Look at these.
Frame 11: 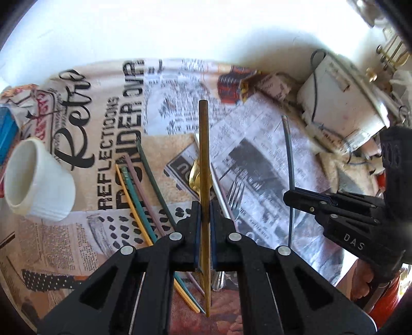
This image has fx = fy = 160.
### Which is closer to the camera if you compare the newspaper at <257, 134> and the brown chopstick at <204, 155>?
brown chopstick

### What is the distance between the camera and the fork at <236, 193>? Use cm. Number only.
22.7

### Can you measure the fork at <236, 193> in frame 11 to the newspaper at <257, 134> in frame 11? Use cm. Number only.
13.1

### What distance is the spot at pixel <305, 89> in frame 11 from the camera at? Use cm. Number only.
32.4

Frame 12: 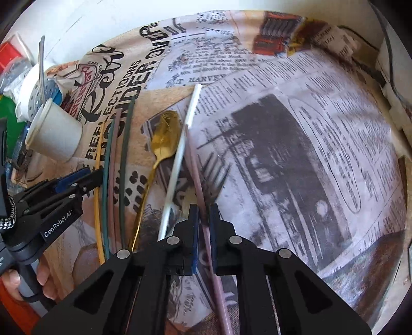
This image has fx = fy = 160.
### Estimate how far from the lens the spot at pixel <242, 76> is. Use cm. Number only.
15.9

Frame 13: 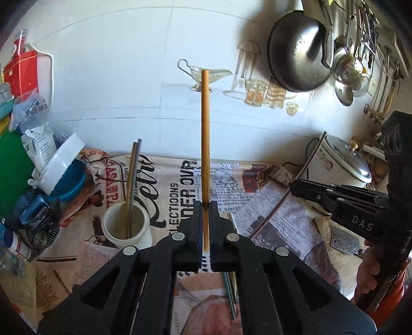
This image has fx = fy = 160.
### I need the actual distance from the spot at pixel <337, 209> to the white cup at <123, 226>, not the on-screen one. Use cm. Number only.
33.1

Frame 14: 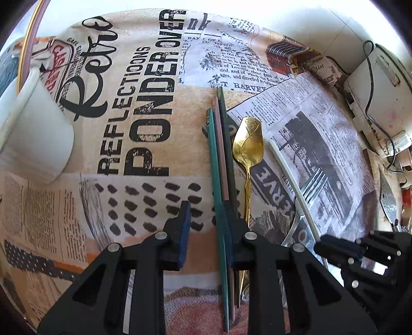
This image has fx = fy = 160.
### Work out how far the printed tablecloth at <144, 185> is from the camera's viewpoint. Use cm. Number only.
12.6

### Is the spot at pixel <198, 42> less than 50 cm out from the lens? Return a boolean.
true

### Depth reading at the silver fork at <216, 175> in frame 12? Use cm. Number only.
13.2

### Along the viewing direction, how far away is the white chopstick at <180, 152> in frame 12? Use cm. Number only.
14.4

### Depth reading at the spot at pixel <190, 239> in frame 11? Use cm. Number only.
7.9

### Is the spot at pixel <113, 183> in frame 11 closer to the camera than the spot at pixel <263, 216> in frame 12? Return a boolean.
false

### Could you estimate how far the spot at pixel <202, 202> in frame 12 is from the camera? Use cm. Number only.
12.6

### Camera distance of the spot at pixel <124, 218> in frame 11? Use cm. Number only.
17.6

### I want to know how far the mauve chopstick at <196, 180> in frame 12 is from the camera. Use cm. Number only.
13.4

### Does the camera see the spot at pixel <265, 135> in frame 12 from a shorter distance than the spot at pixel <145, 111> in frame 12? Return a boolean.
true

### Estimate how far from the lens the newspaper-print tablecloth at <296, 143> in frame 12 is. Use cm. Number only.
12.1

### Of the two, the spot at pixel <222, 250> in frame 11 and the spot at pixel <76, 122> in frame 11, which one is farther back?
spot at pixel <76, 122> in frame 11

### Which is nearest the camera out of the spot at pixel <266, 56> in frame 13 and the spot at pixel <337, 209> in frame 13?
spot at pixel <337, 209> in frame 13

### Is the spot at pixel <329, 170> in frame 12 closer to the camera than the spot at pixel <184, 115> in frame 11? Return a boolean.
true

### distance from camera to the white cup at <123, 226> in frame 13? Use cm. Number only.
26.4

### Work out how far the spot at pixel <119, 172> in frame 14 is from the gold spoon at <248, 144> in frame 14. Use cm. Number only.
12.2

